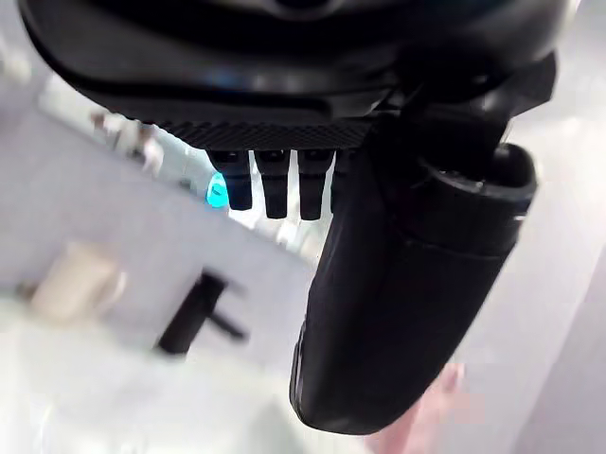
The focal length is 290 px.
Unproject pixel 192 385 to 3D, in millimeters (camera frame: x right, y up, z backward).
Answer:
(-216, -256, -499)

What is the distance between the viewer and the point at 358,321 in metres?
0.059

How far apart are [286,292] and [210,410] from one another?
0.880 ft

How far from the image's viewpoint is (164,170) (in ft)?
1.703

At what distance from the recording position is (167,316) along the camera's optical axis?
55.3cm

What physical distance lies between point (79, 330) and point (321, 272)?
545 millimetres

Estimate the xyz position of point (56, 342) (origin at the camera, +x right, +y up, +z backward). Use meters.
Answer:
(-0.366, -0.147, -0.401)

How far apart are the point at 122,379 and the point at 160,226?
0.255 meters

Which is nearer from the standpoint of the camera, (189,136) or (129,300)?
(189,136)

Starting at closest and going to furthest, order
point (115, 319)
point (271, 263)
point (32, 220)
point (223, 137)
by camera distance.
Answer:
point (223, 137) < point (32, 220) < point (115, 319) < point (271, 263)

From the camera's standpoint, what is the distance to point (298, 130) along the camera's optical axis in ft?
0.227

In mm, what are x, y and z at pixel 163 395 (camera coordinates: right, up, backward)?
(-253, -260, -474)

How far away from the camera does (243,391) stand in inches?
21.47

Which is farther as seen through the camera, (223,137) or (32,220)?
(32,220)

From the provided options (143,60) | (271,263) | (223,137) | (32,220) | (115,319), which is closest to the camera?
(143,60)

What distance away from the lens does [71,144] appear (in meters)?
0.456

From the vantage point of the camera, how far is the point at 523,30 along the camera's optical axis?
40mm

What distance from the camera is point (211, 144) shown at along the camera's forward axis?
8.2 cm

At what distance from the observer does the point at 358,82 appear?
0.155 ft

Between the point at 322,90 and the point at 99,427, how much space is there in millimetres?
580

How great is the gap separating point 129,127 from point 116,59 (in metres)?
0.551

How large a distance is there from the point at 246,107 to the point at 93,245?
56.5 centimetres

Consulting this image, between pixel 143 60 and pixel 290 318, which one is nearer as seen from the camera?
pixel 143 60
